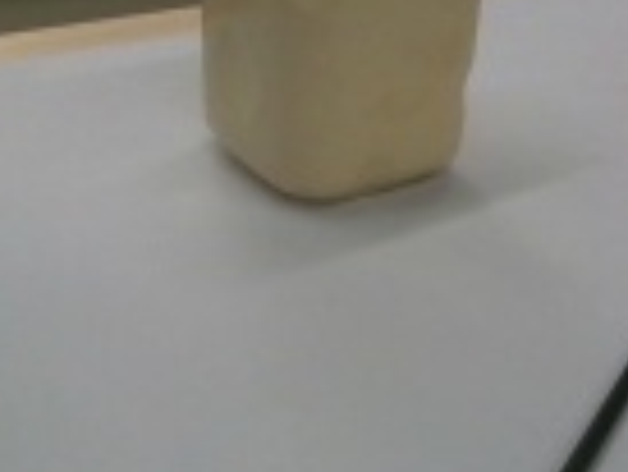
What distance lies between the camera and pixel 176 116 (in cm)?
41.6

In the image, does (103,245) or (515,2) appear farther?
(515,2)

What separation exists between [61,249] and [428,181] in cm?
13.8

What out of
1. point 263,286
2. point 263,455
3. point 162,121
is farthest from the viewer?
point 162,121

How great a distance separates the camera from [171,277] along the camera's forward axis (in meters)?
0.312

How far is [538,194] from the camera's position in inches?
14.64

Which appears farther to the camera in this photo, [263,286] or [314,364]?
[263,286]

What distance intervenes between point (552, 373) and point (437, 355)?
32 millimetres

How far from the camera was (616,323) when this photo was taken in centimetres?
30.0

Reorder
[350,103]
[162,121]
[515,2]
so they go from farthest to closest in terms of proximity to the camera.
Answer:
[515,2]
[162,121]
[350,103]

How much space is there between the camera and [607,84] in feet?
1.559

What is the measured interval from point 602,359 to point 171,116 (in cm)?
21.1

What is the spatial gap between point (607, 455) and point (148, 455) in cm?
11.4

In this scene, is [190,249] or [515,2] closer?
[190,249]

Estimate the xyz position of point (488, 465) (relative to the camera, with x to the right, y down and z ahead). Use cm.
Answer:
(4.3, 5.7, 24.5)

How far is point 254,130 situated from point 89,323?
0.320ft

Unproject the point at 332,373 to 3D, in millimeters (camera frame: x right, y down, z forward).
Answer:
(5, 38, 274)

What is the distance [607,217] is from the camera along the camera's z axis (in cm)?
36.0

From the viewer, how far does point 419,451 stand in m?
0.249

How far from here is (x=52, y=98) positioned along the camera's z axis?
429mm

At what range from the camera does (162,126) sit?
1.343 feet

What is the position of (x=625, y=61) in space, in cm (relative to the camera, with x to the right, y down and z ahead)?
(15.9, -8.9, 50.2)

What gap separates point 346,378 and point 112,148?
0.162 meters
